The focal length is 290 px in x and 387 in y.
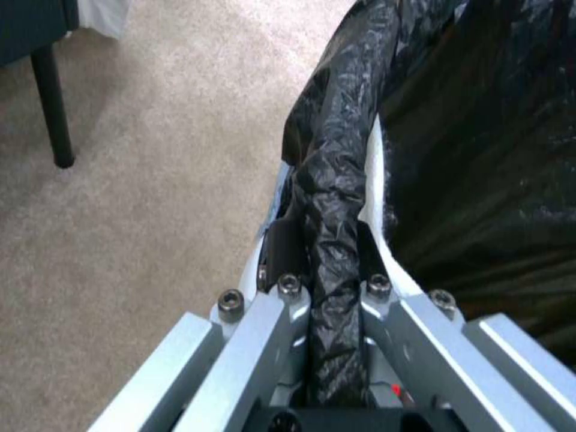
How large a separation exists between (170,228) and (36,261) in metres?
0.18

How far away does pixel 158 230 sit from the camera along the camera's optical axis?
19.18 inches

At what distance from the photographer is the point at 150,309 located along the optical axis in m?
0.44

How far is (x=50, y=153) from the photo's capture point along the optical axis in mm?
461

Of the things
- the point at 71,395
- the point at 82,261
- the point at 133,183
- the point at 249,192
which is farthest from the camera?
the point at 249,192

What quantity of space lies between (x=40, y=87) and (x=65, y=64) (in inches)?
7.85

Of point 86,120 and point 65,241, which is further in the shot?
point 86,120

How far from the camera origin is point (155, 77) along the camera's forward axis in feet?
1.98

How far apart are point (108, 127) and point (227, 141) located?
0.22 metres

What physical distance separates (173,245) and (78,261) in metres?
0.13

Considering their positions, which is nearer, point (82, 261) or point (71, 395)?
point (71, 395)

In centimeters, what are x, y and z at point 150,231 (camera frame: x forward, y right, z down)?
(48.1, -22.3, 2.2)

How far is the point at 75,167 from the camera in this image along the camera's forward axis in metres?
0.47

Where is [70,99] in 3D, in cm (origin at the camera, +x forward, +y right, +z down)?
(50.8, -37.6, -14.8)

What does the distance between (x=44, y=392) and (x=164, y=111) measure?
39.2 centimetres

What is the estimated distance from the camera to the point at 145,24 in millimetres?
646

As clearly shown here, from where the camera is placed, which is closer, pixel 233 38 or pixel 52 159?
pixel 52 159

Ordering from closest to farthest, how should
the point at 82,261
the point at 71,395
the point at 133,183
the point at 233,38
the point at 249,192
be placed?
the point at 71,395
the point at 82,261
the point at 133,183
the point at 249,192
the point at 233,38

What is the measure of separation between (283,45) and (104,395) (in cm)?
75.5

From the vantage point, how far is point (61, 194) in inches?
17.56

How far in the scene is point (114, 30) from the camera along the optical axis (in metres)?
0.53

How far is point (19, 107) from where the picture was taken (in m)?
0.47

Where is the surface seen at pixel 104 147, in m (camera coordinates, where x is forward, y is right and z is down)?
(0.502, -0.312, -0.085)
